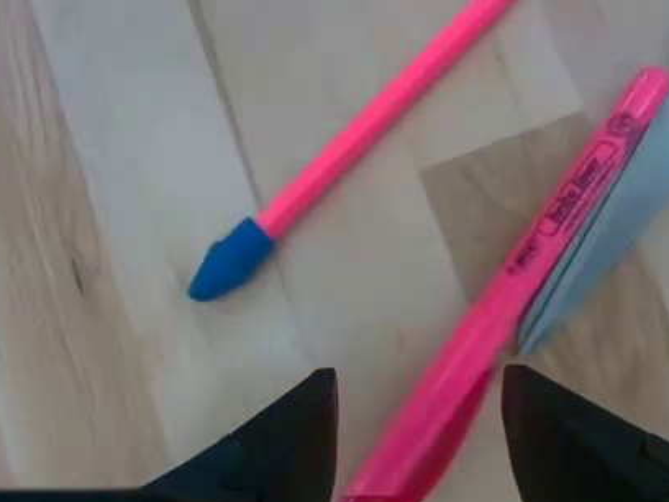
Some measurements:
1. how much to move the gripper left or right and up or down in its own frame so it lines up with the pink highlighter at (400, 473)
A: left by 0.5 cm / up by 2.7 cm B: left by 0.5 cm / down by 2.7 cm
B
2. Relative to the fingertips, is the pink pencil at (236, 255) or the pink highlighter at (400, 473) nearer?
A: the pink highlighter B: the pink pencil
A
